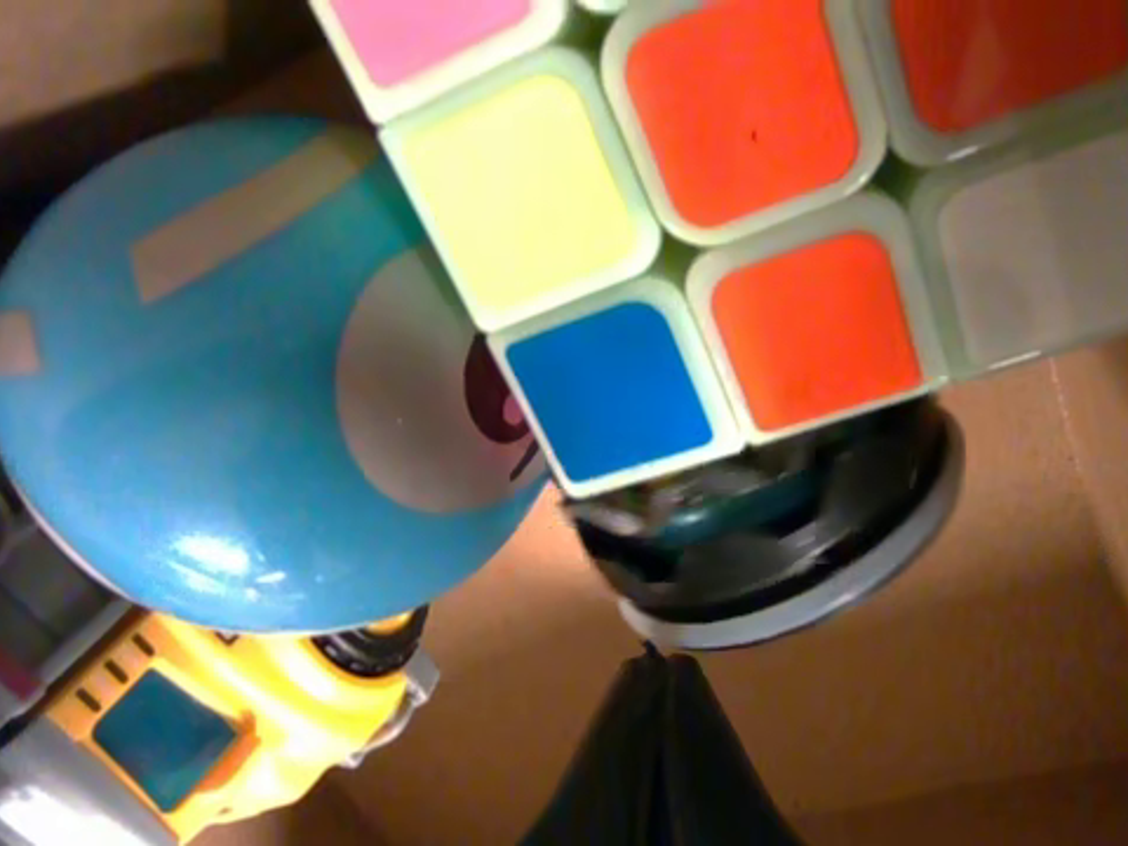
Of the cube near (511, 160) or the blue ball, which one would someone be wrong to call the one on the right in this photo? the blue ball
If the blue ball is tapped gently on its right side as the camera sees it, so it shifts a bit, are the cube near (511, 160) and the blue ball further apart or closer together afterwards? further apart
